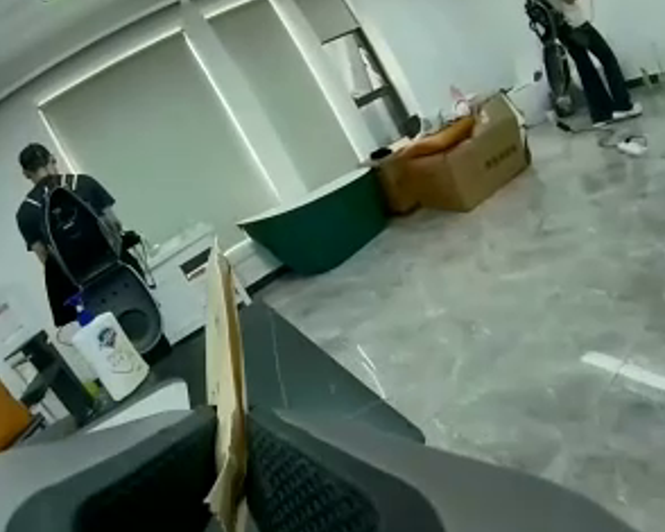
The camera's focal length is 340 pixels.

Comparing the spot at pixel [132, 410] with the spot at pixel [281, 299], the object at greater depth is the spot at pixel [281, 299].
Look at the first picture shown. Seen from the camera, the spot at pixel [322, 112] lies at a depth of three hundred thirty-eight centimetres.
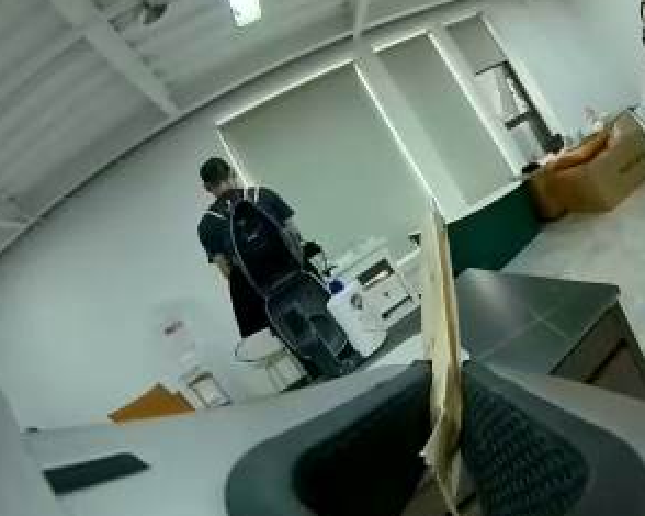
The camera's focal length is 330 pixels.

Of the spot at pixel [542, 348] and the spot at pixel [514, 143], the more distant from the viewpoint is the spot at pixel [514, 143].
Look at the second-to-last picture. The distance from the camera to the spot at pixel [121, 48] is two hundred thirty-nine centimetres.
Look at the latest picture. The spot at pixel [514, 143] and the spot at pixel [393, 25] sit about two hundred three centimetres from each other.
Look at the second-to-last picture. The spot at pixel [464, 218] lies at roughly two hundred fifty centimetres from the camera.
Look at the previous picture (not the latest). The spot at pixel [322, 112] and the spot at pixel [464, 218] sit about one hundred eighty-four centimetres from each other.
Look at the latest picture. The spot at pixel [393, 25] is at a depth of three hundred twenty-three centimetres.
